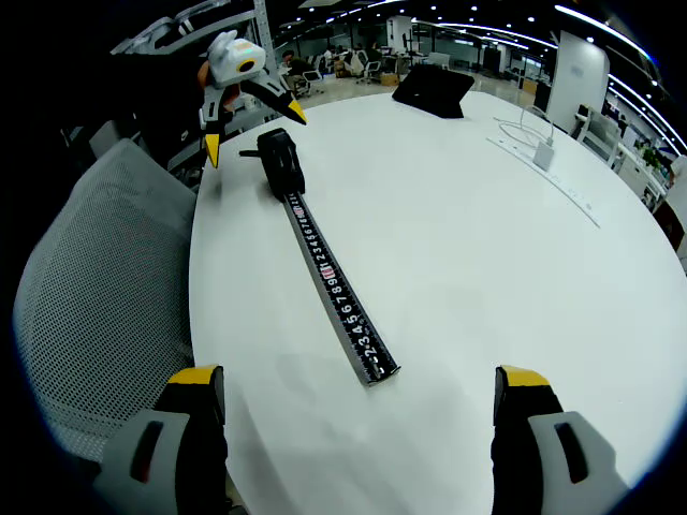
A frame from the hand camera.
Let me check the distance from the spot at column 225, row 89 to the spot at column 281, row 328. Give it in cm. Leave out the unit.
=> 34.2
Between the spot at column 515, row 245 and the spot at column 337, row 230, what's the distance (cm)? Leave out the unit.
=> 20.1
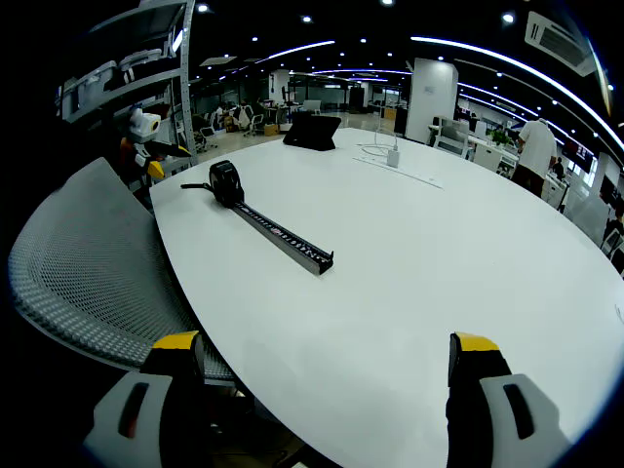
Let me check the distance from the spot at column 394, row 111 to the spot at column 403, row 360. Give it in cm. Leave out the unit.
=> 676.1
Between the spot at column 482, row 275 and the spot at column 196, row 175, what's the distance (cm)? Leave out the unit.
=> 75.9
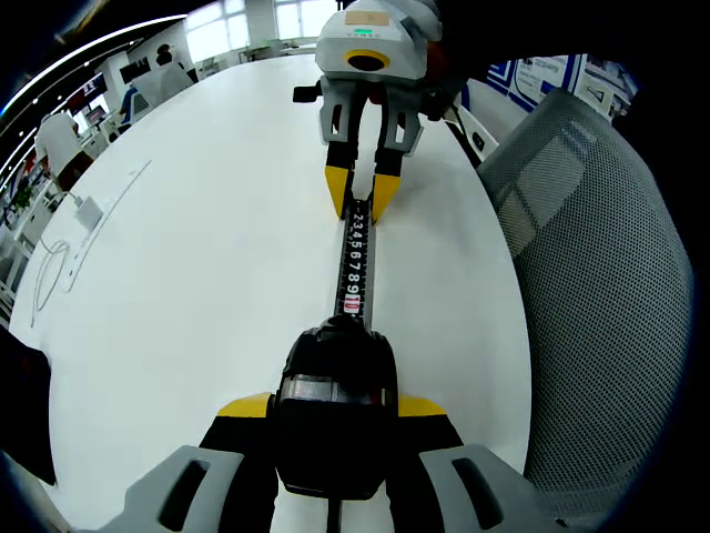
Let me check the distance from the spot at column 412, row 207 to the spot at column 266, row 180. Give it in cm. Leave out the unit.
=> 16.3
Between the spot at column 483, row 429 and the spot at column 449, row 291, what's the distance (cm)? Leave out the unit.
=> 11.5
